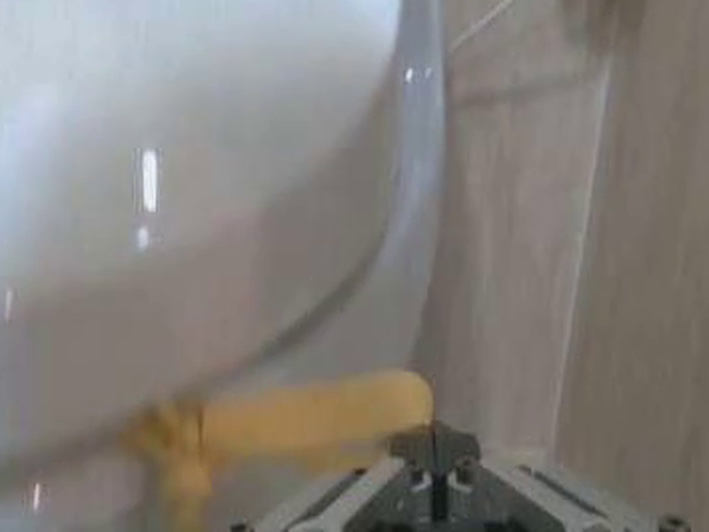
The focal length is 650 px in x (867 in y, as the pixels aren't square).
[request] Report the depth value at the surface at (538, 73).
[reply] 767 millimeters
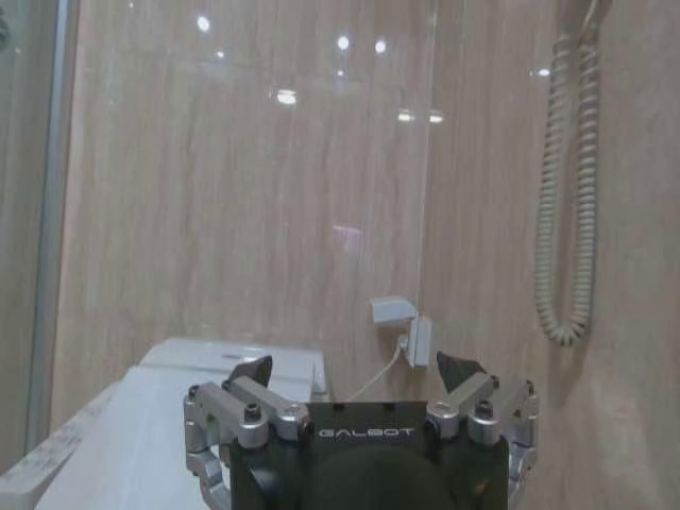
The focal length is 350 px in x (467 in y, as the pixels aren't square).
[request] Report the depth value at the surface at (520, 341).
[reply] 477 millimeters
